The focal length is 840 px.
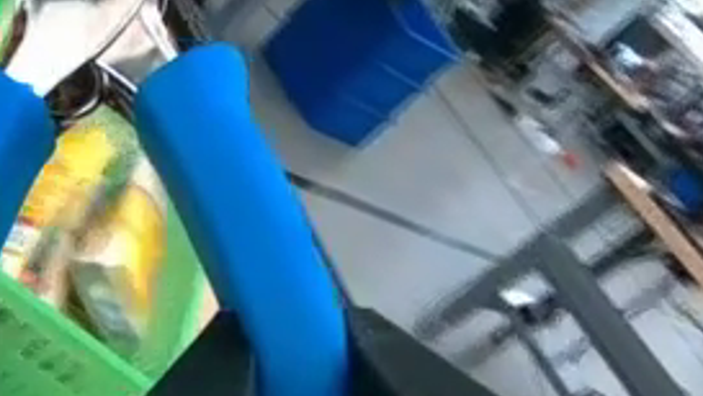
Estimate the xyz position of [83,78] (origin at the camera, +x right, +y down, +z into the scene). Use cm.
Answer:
(-3.5, -1.6, 10.5)

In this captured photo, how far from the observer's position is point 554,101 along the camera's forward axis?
511.4cm

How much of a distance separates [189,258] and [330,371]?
0.787ft

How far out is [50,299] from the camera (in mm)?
261

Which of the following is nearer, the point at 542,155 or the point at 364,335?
the point at 364,335

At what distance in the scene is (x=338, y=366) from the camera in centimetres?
9.2

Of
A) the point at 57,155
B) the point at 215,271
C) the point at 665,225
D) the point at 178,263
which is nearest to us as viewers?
the point at 215,271

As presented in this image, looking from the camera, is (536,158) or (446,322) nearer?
(446,322)

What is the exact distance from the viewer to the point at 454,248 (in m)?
3.77

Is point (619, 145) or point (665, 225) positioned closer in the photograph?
point (665, 225)

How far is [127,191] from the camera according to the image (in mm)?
324

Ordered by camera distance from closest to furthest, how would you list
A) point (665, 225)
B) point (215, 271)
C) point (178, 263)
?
1. point (215, 271)
2. point (178, 263)
3. point (665, 225)

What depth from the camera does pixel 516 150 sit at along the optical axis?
5013 millimetres

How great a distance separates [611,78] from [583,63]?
18.9cm

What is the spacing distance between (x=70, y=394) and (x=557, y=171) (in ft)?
16.31

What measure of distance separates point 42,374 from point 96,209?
3.01 inches

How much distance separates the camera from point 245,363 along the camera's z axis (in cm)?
8.6

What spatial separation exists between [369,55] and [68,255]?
10.070ft

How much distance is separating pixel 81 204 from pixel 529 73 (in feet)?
16.61

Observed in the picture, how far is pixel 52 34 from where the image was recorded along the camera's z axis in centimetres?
10.4

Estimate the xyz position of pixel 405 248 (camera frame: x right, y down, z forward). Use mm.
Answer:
(192, 194, 3293)

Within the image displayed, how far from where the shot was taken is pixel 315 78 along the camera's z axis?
11.181 feet

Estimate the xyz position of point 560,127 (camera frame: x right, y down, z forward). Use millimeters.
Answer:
(1174, -409, 5096)
